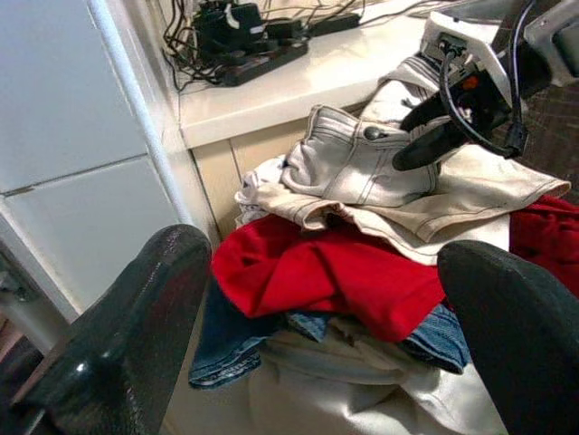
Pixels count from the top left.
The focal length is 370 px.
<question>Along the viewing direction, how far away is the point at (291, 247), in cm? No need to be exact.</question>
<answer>~31 centimeters.</answer>
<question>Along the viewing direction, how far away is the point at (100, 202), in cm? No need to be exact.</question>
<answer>~30 centimeters.</answer>
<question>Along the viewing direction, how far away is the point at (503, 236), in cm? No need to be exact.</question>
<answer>~30 centimeters.</answer>
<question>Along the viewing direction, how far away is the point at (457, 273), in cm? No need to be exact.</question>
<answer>~9 centimeters.</answer>
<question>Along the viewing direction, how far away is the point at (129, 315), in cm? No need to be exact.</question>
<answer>~6 centimeters.</answer>
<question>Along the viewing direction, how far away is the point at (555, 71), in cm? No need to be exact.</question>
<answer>~28 centimeters.</answer>
